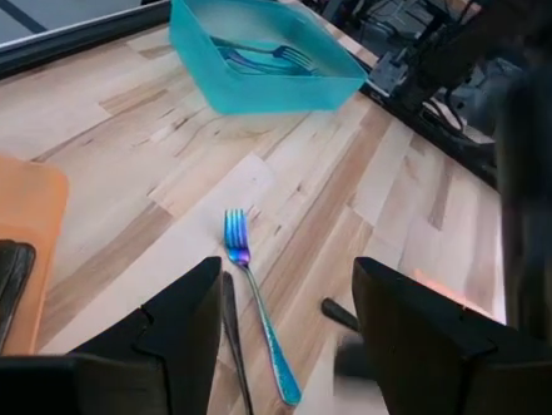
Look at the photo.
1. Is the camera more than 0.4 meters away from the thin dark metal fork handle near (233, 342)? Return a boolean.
False
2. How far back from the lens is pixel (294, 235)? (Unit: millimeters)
I'd estimate 439 millimeters.
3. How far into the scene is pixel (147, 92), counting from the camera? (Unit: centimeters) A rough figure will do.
That's 47 centimeters.
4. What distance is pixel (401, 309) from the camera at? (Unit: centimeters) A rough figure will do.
Maybe 8 centimeters.
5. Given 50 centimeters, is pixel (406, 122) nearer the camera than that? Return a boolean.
False
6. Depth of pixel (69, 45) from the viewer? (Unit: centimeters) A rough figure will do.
I'd estimate 44 centimeters.
